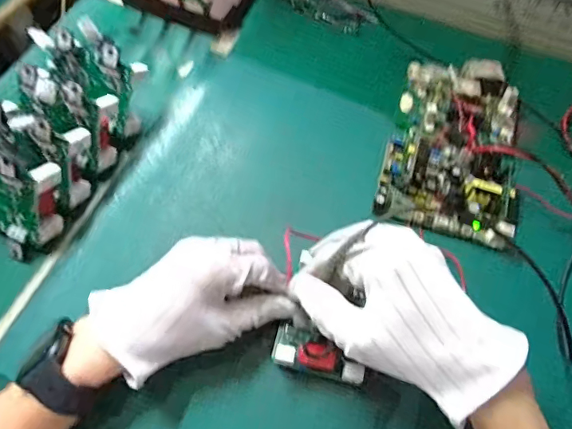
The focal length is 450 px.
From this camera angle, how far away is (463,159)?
43.1cm

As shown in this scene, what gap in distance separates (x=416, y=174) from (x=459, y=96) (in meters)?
0.10

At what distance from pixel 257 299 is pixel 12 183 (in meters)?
0.21

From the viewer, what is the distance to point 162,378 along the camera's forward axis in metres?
0.36

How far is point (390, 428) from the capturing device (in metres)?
0.35

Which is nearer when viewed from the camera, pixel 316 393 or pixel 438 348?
pixel 438 348

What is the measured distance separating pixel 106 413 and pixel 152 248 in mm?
126

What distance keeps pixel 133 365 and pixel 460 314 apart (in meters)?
0.21

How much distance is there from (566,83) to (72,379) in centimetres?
56.7

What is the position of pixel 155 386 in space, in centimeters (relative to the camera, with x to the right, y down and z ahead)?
(-9.6, 12.7, 35.8)

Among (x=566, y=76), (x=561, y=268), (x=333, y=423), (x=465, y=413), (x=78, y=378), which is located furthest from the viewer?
(x=566, y=76)

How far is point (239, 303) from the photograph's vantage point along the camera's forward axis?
1.140ft

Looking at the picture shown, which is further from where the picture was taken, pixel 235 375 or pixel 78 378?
pixel 235 375

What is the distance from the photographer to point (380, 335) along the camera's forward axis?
26.3 cm

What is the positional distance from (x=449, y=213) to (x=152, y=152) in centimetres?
28.9

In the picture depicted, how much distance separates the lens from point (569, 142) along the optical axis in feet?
1.47

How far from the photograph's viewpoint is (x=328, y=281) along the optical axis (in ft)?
0.98

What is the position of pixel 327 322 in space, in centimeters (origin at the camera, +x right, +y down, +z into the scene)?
(2.6, 6.5, 28.3)

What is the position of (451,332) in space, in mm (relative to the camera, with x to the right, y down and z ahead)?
(93, 65, 256)

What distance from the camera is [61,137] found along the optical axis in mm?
383

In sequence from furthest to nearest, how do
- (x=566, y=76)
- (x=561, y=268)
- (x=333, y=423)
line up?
(x=566, y=76) → (x=561, y=268) → (x=333, y=423)

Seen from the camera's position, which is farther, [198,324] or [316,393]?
[316,393]

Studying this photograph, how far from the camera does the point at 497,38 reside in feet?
1.66
